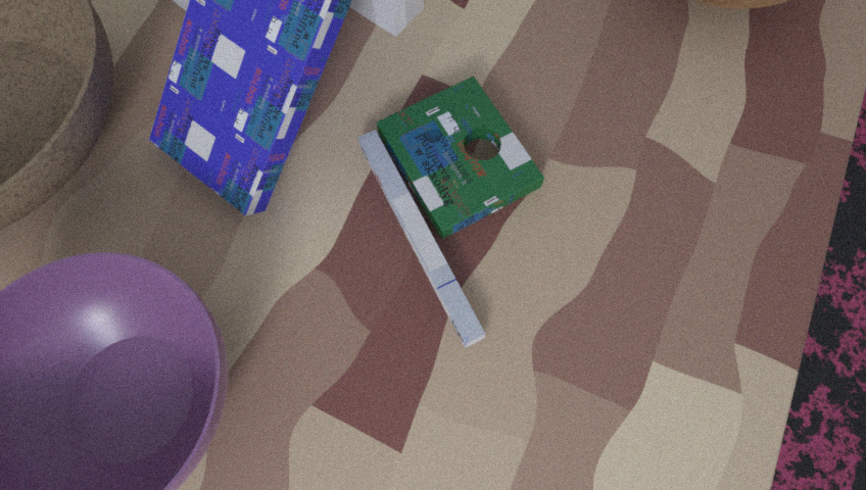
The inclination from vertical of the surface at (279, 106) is 49 deg.
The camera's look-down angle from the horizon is 70 deg.
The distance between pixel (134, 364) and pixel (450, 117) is 0.225 metres.
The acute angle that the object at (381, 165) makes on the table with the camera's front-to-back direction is 25 deg.
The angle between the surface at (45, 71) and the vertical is 90 deg.
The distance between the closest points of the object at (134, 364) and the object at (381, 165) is 0.110 metres.
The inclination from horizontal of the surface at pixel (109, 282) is 62 deg.
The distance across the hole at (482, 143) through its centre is 0.022 metres.
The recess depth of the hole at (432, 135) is 0.003 metres.
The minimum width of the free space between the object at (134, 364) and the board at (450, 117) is 0.127 metres.
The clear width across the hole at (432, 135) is 0.011 metres.
